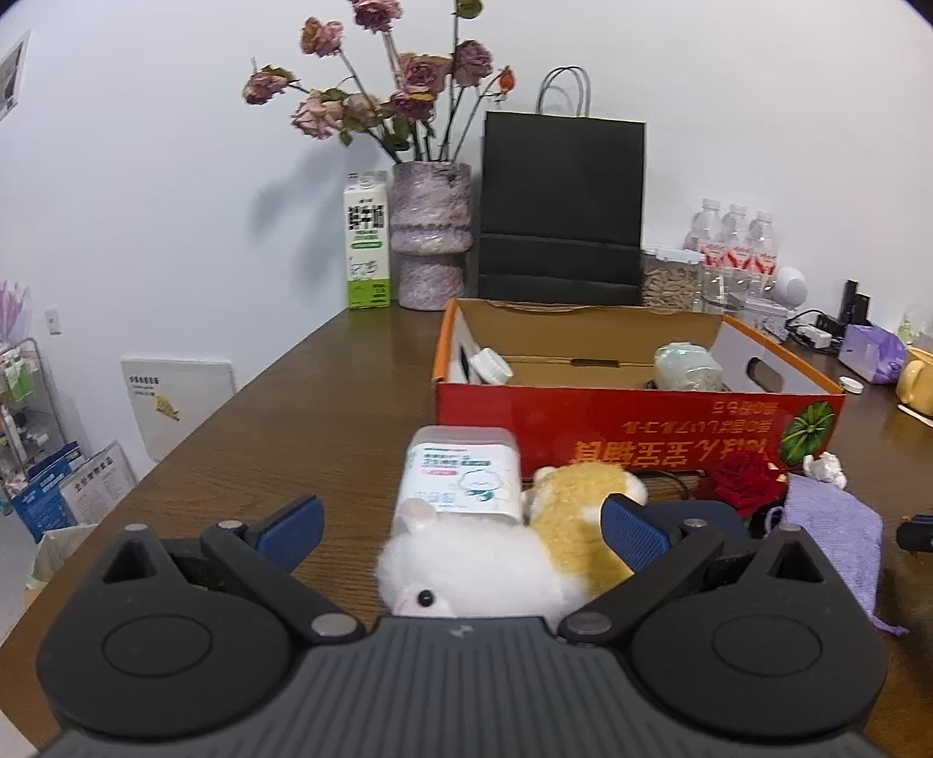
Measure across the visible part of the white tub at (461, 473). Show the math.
Physical span: about 6.5 cm
Opposite edges: (404, 466), (520, 476)
Apparent span = sqrt((520 - 404)^2 + (476 - 466)^2) = 116 px
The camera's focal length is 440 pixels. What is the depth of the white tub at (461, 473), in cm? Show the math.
Distance = focal length * physical span / apparent span = 440 * 6.5 / 116 = 24.7 cm
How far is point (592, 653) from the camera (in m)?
0.052
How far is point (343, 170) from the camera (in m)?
0.743
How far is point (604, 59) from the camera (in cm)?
59.7
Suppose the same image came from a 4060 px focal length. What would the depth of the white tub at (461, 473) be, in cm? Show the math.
Distance = focal length * physical span / apparent span = 4060 * 6.5 / 116 = 227.5 cm
